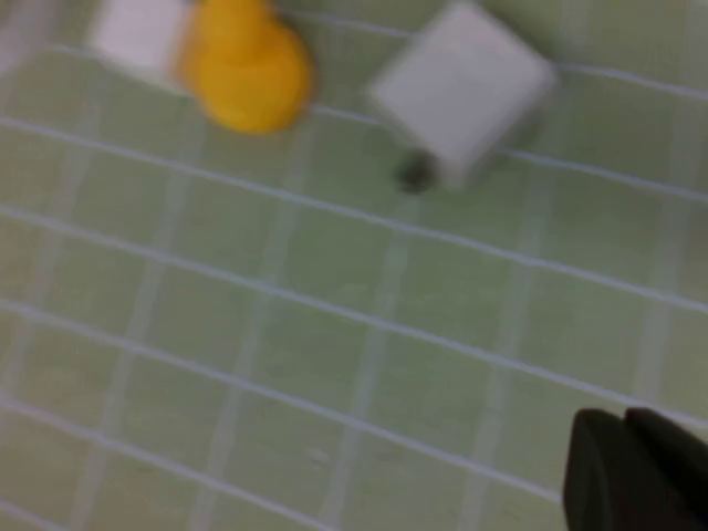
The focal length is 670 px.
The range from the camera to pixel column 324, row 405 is 10.9 inches.
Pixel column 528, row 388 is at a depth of 10.3 inches.
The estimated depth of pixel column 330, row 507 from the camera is 10.6 inches.
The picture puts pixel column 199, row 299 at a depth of 11.6 inches.
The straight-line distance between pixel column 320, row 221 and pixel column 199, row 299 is 2.5 inches.
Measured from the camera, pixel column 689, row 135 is 10.8 inches away.
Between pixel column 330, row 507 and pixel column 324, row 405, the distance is 1.6 inches.
